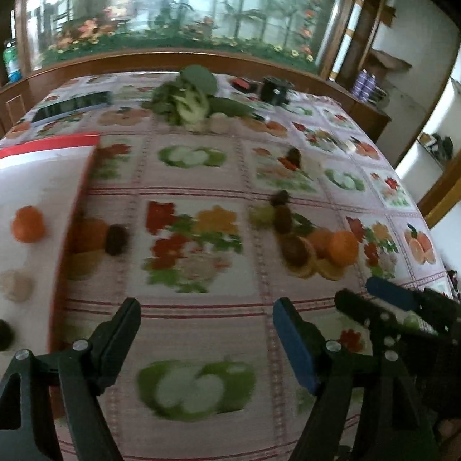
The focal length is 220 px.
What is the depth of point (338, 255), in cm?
18.6
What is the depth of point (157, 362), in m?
0.14
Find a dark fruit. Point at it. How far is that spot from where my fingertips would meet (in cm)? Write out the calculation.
Where the fingertips would meet: at (205, 299), depth: about 13.1 cm
Dark fruit: at (116, 239), depth: about 17.2 cm
Ahead = object depth - fingertip depth = 17.2 - 13.1 = 4.1 cm
Right of the fingertips: about -7.4 cm
Down from the fingertips: about -3.7 cm
Straight-line distance = sqrt(ahead^2 + right^2 + down^2) = sqrt(4.1^2 + (-7.4)^2 + (-3.7)^2) = 9.2 cm
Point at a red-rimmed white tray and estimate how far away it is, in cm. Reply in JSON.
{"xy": [41, 168], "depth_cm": 21.8}
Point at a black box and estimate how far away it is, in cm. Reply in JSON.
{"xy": [276, 89], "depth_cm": 37.6}
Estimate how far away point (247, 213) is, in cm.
21.9
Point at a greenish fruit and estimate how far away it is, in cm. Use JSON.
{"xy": [261, 214], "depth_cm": 20.0}
